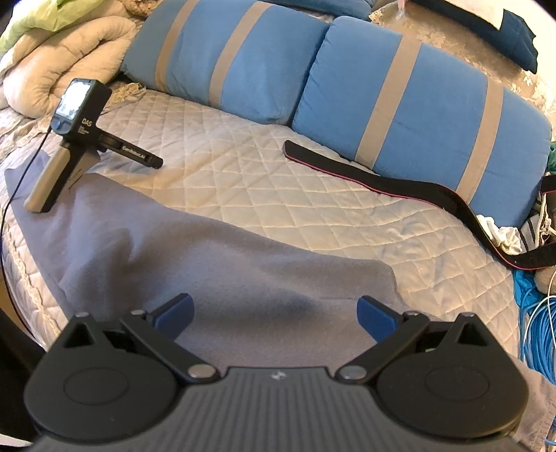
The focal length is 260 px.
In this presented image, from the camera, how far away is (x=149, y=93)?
631 millimetres

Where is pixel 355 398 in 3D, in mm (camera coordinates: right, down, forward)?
(17, 35, 46)

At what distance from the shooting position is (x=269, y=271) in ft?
0.78

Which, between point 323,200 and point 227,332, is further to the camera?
point 323,200

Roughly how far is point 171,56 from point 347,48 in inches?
18.57

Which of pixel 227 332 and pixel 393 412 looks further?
pixel 227 332

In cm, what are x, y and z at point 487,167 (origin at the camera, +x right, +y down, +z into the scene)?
(43.1, -13.6, 38.0)

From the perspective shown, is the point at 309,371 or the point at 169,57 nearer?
the point at 309,371

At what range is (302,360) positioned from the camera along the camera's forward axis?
0.626ft

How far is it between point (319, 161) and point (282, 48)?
0.31 metres

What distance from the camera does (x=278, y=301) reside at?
0.696 feet

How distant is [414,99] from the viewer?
0.41m

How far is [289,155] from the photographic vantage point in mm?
474

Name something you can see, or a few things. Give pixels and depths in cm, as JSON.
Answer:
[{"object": "striped blue pillows", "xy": [400, 104], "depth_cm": 42.7}]

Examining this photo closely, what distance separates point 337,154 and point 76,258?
506 millimetres

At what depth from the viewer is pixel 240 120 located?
560mm

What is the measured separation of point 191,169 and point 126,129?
24.8 centimetres

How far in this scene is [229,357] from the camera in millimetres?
185
